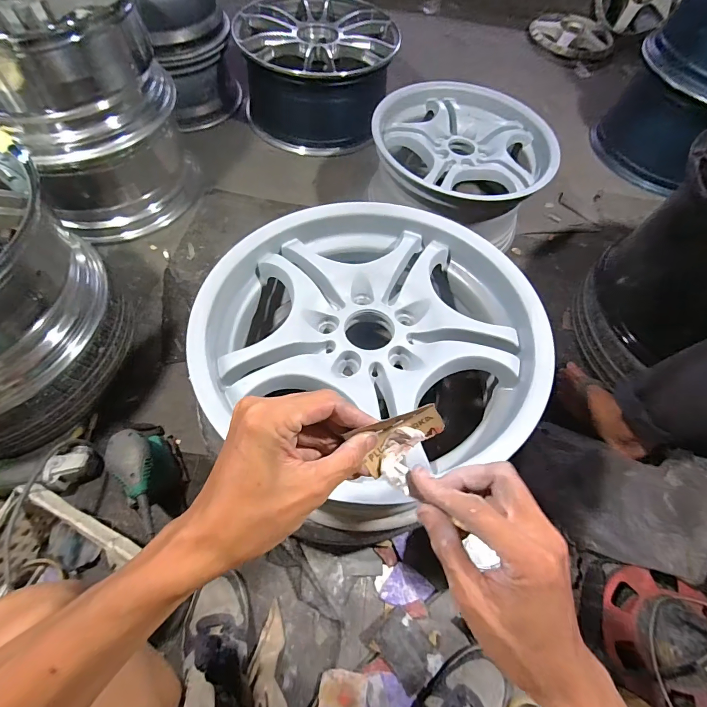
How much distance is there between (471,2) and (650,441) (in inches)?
75.27

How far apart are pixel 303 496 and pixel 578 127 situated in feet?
5.344

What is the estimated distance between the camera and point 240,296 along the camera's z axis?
558 mm

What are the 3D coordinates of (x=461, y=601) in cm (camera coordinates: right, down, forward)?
(7.1, 16.3, 24.3)

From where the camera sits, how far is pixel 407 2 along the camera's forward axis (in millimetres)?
1678

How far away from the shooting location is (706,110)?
104.0 centimetres

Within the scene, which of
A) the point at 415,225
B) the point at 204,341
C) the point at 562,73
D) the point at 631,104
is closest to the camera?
the point at 204,341

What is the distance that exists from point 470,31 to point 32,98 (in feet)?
5.137

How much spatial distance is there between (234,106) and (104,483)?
1.288 m

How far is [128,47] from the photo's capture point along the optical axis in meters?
0.811

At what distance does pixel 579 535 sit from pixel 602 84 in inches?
64.13

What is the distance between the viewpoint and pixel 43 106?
2.529 feet

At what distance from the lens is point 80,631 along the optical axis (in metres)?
0.195

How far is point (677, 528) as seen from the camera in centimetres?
63.5

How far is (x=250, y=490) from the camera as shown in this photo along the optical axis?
0.211 m

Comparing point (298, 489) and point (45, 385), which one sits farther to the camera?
point (45, 385)

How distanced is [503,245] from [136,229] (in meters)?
1.043

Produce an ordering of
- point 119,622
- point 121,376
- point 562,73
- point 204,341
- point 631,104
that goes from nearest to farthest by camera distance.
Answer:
point 119,622 < point 204,341 < point 121,376 < point 631,104 < point 562,73

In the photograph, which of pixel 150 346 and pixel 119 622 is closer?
pixel 119 622

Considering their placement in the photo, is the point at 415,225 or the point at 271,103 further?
the point at 271,103

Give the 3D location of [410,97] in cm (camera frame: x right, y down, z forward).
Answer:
(14.6, -65.8, 97.6)

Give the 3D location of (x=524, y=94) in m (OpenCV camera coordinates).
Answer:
(0.657, -0.997, 1.467)

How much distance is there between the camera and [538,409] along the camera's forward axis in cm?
43.0
